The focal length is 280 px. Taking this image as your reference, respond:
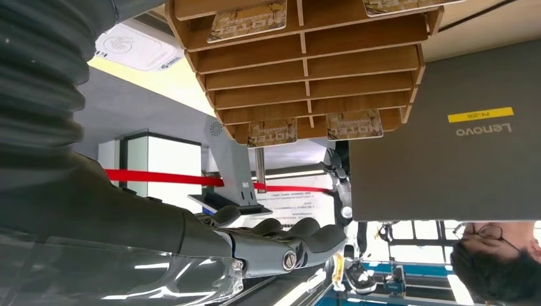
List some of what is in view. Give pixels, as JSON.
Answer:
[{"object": "rack", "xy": [306, 70]}, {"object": "reader", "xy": [137, 48]}]

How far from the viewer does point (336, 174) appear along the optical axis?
208.1cm

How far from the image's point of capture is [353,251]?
6.417 ft

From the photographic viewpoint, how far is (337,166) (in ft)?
6.899
